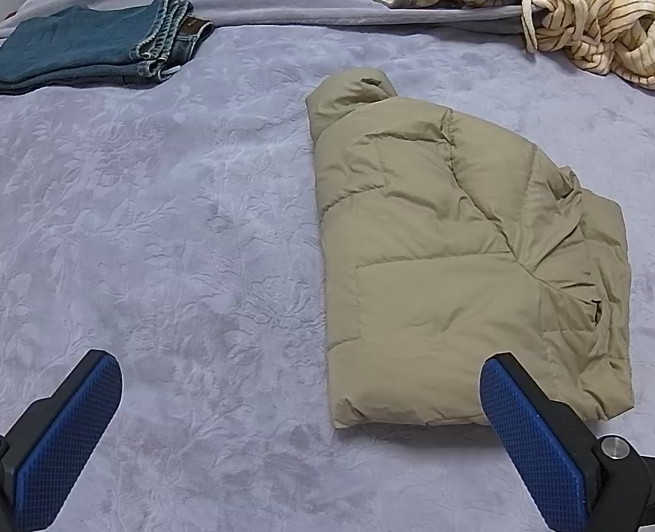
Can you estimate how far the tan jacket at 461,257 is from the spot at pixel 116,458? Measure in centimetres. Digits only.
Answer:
34.2
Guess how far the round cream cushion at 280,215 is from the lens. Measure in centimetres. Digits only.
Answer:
round cream cushion not found
